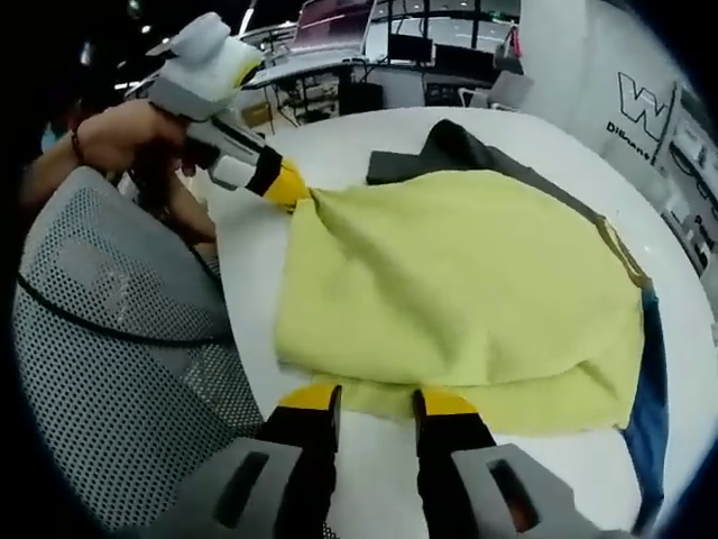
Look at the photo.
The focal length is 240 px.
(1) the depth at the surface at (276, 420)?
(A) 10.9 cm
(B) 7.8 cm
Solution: (B) 7.8 cm
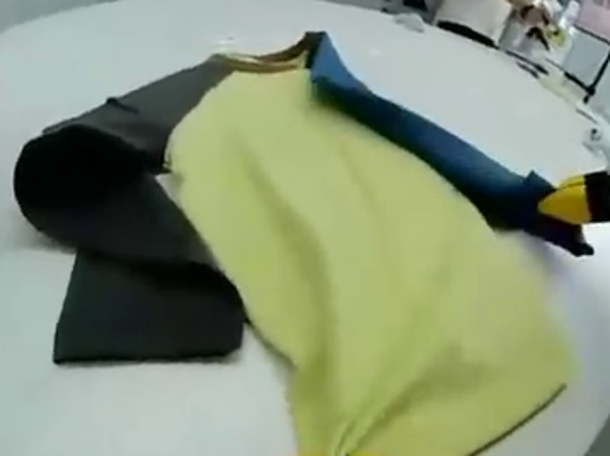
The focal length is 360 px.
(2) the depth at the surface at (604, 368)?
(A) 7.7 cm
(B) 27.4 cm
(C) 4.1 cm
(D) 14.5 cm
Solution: (D) 14.5 cm
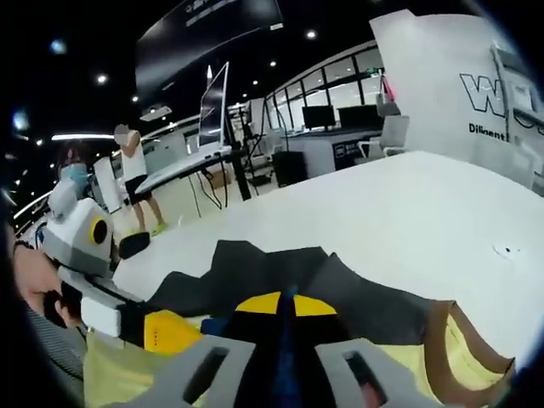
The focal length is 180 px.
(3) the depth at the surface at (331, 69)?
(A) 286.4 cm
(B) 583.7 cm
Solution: (A) 286.4 cm
